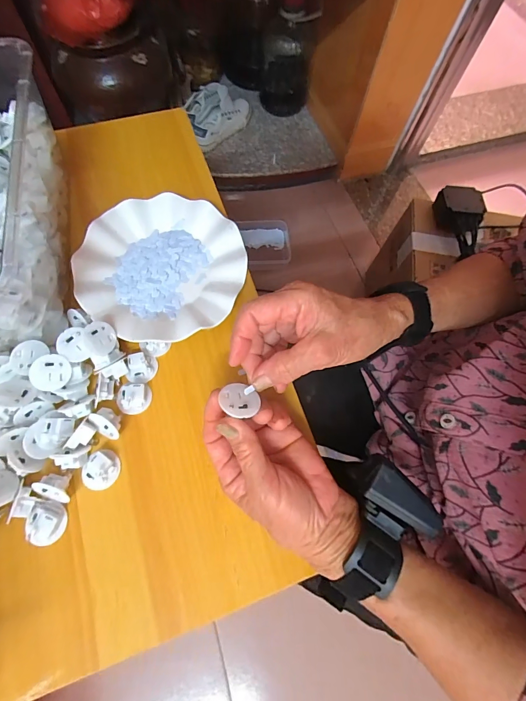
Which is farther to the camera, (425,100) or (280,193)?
(280,193)

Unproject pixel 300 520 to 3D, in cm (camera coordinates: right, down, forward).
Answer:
(2.6, 12.1, 27.5)

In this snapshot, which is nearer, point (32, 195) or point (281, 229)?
point (32, 195)

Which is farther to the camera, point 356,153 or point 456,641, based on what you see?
point 356,153

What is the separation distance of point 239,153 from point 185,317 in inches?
35.36

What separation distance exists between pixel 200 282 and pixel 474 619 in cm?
36.2

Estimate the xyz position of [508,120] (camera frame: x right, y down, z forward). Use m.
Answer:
(0.859, -0.812, 1.166)

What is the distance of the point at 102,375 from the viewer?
336 millimetres

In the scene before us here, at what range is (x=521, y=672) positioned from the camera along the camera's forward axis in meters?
0.26

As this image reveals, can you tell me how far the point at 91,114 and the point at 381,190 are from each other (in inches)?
35.50

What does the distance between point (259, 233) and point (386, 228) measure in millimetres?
398

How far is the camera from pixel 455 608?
10.89 inches

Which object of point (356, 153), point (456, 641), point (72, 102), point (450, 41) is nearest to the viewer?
point (456, 641)

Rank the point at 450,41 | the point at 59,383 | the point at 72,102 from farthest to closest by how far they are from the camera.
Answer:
the point at 72,102, the point at 450,41, the point at 59,383

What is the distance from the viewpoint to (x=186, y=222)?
41.3cm

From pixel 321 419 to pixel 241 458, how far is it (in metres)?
0.18

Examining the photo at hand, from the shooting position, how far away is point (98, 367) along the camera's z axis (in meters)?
0.34

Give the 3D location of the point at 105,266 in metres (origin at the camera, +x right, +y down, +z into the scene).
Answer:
(-0.179, -0.098, 0.387)

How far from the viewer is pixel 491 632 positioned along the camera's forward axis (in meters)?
0.27

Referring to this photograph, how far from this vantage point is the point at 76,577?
315mm

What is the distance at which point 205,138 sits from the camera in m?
0.99

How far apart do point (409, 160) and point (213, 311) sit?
1.09 meters

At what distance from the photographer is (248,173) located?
1021 mm
